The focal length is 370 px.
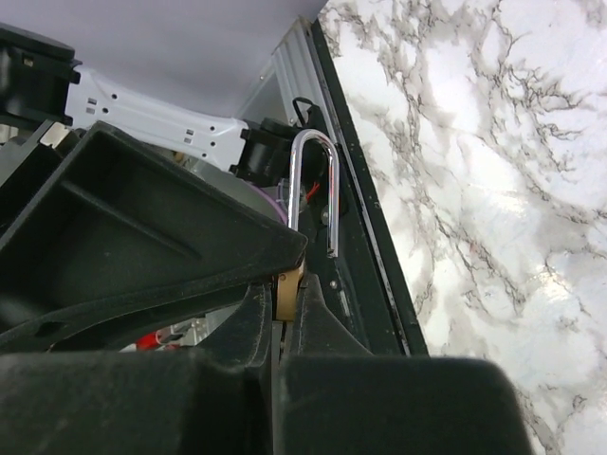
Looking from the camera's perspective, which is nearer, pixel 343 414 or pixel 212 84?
pixel 343 414

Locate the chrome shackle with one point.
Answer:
[314, 137]

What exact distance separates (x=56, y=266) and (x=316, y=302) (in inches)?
3.36

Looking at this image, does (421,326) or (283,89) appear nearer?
(421,326)

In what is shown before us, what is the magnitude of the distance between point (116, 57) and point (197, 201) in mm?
681

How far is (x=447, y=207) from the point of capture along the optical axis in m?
0.41

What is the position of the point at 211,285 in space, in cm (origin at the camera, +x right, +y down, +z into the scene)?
(-3.1, 1.9, 12.3)

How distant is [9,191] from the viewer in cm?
11.9

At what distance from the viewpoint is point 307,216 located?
1.942 feet

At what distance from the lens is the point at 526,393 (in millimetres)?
329

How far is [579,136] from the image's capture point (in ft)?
1.03

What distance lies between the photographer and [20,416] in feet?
0.10

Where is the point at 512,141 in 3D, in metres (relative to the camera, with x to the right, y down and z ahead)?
(0.200, -0.085, 0.358)

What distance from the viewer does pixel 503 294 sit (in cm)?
35.3

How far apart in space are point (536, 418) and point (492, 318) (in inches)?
3.51

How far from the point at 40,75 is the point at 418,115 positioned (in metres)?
0.41

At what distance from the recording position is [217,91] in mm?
780

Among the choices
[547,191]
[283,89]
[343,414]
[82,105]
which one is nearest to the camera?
[343,414]
